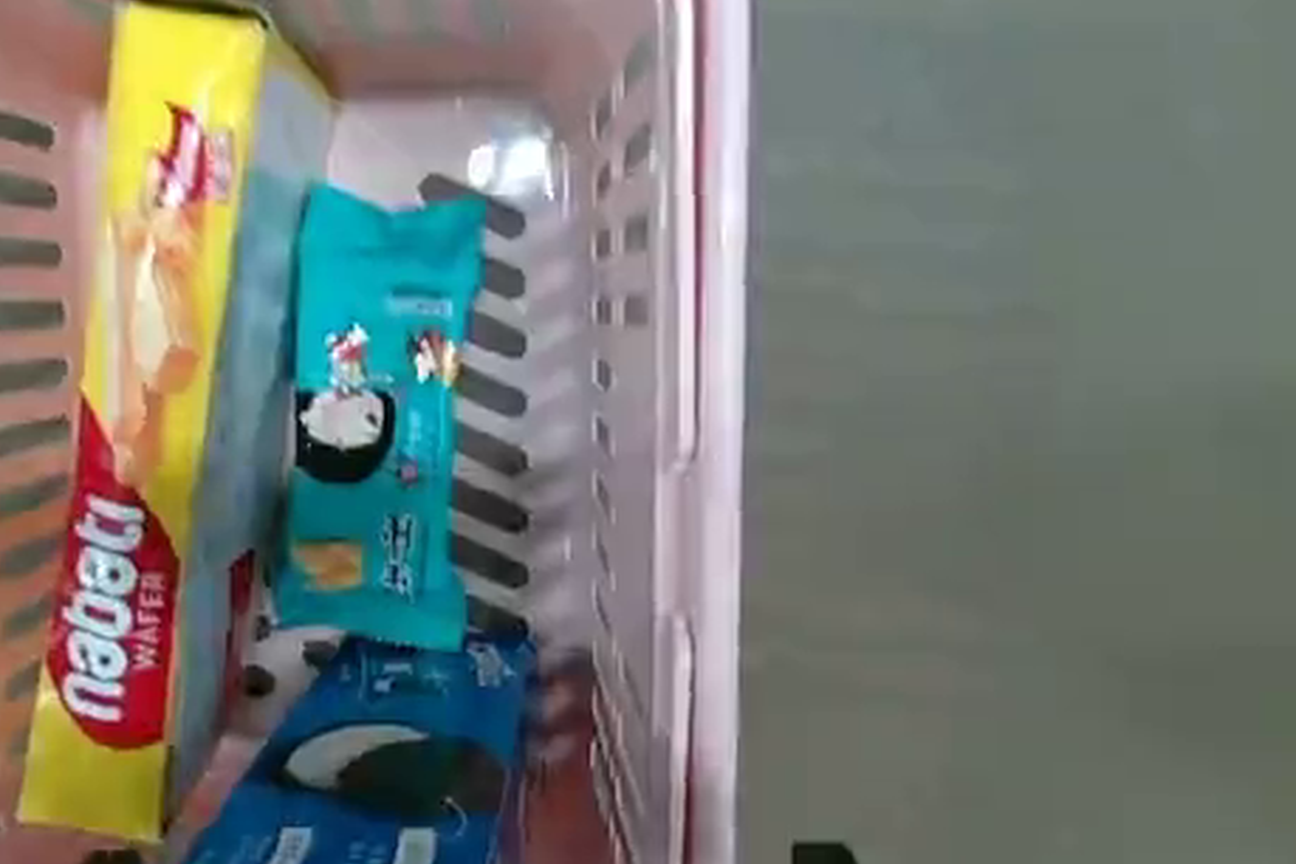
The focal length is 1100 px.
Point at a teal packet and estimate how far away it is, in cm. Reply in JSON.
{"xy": [388, 280], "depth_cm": 30.5}
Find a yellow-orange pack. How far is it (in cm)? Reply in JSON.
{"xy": [218, 114], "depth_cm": 23.8}
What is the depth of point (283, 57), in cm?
25.9
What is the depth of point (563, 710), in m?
0.353
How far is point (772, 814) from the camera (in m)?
0.361
